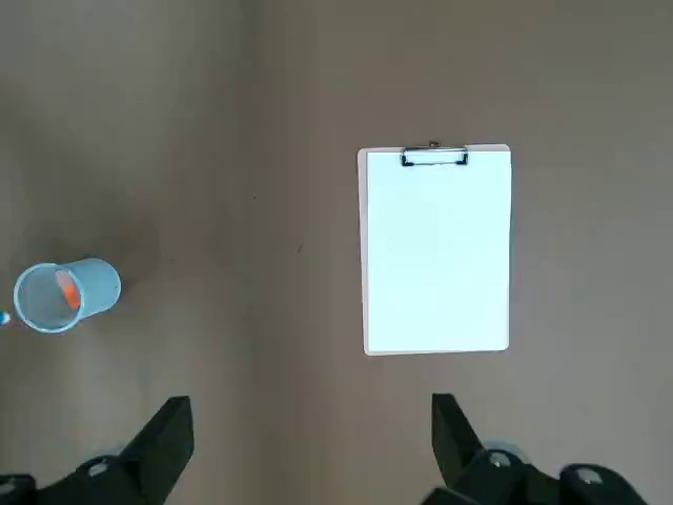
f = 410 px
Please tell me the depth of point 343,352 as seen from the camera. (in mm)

roughly 621 mm

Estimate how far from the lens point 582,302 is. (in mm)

roughly 614 mm

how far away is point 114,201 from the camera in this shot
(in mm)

roughly 597 mm

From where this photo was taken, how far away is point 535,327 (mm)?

roughly 618 mm

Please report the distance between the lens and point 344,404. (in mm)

roughly 628 mm

